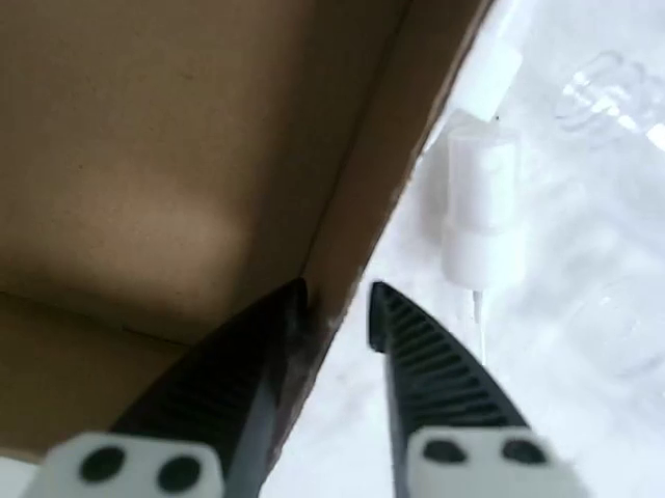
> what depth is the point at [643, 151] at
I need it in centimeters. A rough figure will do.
Estimated at 14 cm.
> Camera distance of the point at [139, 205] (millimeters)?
Its depth is about 142 mm.
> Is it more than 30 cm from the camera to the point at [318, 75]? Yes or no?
No.
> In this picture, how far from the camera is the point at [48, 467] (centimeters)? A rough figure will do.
Maybe 7 cm.
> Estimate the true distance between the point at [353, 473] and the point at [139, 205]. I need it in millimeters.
Roughly 127 mm.
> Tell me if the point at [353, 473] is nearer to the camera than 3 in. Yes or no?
No.
